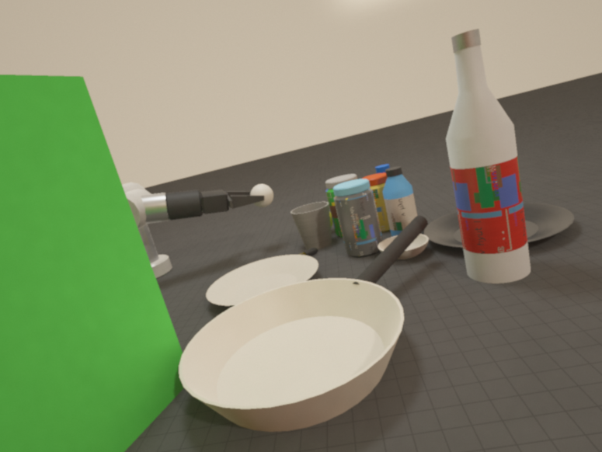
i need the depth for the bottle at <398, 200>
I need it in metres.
~0.718 m
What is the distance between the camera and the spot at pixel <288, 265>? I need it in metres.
~0.711 m
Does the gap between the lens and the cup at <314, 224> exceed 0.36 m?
yep
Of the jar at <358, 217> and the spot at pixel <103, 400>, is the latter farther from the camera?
nope
